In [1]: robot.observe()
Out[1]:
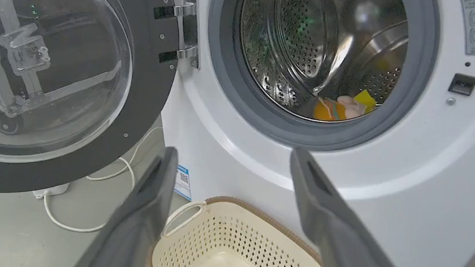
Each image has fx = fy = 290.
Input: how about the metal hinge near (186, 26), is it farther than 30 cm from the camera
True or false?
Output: True.
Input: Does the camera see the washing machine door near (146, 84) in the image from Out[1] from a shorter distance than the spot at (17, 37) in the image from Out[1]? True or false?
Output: False.
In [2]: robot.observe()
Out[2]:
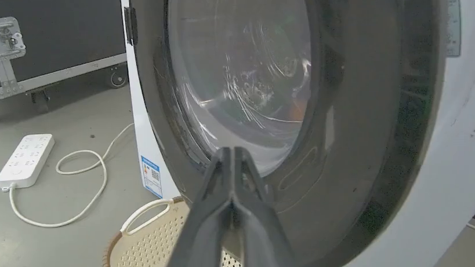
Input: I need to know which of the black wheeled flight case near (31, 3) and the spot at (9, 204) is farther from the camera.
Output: black wheeled flight case near (31, 3)
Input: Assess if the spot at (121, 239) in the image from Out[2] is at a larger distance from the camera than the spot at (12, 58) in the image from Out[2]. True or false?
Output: False.
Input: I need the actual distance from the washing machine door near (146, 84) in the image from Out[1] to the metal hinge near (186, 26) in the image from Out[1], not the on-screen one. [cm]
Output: 12.7
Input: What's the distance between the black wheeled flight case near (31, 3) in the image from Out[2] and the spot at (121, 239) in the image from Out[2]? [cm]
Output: 87.9
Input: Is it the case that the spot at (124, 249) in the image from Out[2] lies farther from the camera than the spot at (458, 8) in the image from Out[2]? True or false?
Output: True.
